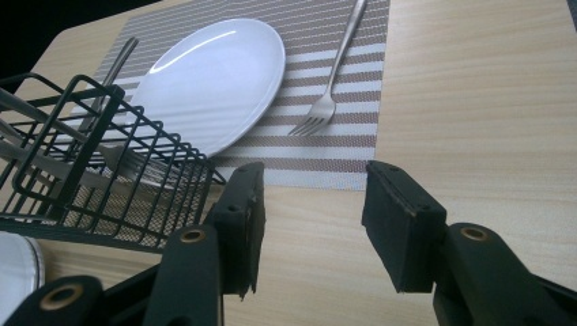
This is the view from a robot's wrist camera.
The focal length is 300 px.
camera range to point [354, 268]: 19.8 cm
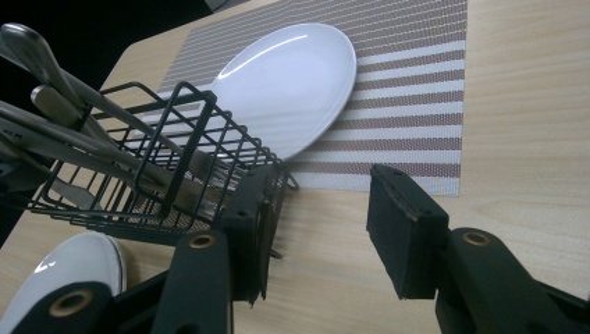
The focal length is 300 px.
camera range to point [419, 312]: 18.9 cm
